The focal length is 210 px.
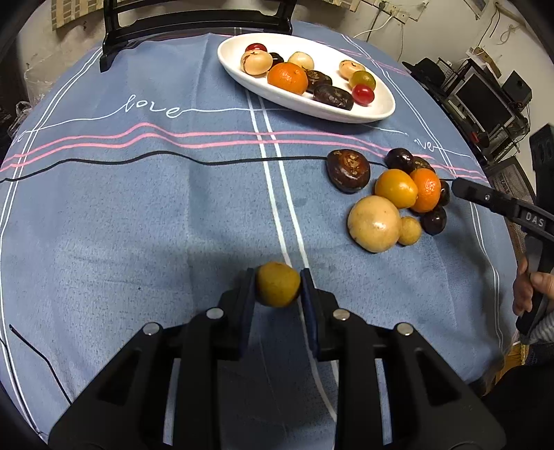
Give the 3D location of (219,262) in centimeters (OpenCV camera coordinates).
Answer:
(-3.6, 2.7, 12.8)

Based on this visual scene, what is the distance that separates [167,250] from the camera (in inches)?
4.79

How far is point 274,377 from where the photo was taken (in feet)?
0.341

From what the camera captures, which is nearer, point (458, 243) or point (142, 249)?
point (142, 249)

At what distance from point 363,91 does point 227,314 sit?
29.3cm

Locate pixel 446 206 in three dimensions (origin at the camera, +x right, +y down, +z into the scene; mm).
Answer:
(227, -17, 216)

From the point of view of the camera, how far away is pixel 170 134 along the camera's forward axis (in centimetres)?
16.2

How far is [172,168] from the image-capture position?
0.144 metres

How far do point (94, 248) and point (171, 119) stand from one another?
135 millimetres

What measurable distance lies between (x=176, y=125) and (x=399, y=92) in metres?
0.411

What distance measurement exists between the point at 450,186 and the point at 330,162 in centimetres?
21.7

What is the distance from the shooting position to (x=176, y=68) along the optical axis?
20.7 cm

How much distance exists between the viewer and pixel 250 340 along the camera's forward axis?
0.113 meters

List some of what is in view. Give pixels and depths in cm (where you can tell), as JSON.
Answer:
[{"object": "pale round fruit", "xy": [374, 223], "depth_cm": 14.5}, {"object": "white oval plate", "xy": [311, 107], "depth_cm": 17.8}, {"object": "thin black cable", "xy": [161, 153]}, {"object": "dark chair", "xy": [194, 20]}, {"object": "small yellow-brown fruit", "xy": [277, 282], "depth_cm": 10.4}]

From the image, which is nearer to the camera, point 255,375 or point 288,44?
point 255,375

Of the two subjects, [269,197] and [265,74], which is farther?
[265,74]

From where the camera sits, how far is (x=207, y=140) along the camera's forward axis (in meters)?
0.171

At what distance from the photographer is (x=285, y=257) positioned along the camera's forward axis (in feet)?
0.473
